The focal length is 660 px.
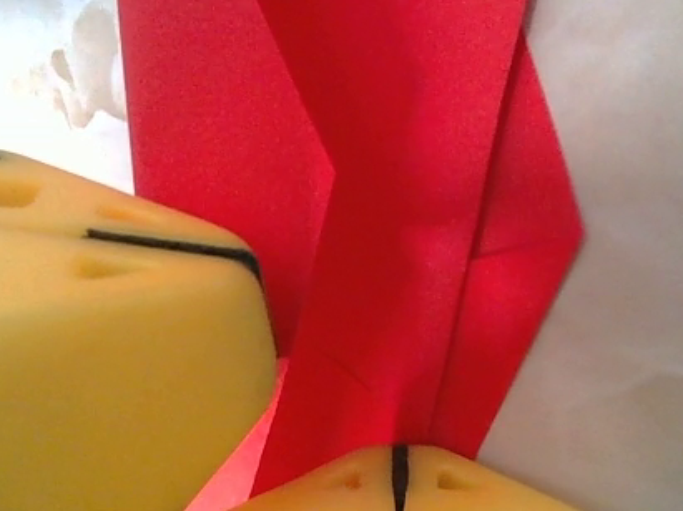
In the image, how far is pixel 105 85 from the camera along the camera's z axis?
0.153 metres

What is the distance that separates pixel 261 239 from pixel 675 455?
0.215ft

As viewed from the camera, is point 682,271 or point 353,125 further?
point 353,125

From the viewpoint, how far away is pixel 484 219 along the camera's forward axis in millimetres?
77

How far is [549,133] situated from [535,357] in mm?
27

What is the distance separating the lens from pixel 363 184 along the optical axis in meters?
0.087

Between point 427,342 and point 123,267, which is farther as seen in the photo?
point 427,342

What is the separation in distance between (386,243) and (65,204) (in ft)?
0.126

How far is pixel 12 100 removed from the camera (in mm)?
204

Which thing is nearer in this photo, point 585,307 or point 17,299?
point 17,299

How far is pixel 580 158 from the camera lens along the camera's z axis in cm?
6.8

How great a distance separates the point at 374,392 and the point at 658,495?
4.0cm

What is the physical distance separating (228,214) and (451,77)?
0.049 meters

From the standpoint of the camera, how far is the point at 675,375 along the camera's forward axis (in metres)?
0.065

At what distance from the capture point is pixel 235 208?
4.27 inches

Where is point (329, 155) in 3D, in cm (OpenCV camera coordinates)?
(-0.1, -1.4, 9.1)

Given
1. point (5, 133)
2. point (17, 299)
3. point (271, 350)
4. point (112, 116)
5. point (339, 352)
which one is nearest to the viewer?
point (17, 299)

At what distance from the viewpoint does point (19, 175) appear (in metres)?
0.076

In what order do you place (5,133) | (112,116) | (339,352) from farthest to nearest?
1. (5,133)
2. (112,116)
3. (339,352)

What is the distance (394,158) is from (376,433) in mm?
40

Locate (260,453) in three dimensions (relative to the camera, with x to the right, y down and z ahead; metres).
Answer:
(-0.013, 0.033, 0.112)

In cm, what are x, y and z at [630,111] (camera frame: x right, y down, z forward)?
(2.9, -1.5, 6.3)

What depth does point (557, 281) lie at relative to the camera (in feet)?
0.237
